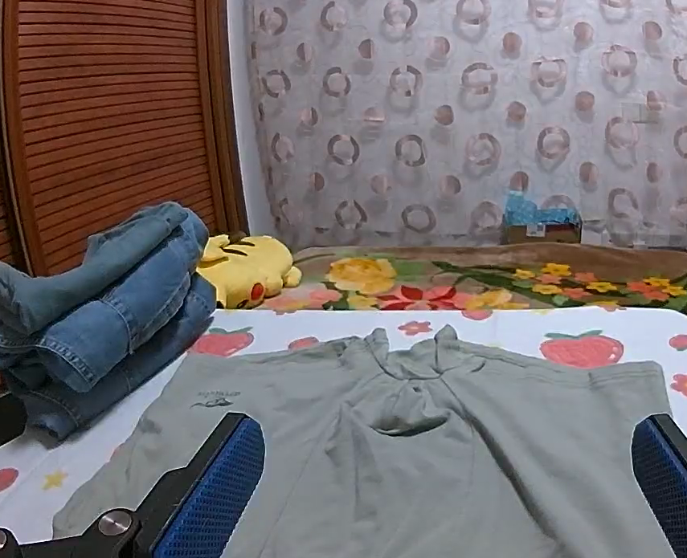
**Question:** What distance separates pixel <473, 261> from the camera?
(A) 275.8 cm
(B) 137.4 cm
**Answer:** B

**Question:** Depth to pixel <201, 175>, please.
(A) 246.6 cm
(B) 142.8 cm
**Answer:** B

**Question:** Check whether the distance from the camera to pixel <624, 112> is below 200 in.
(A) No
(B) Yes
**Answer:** B

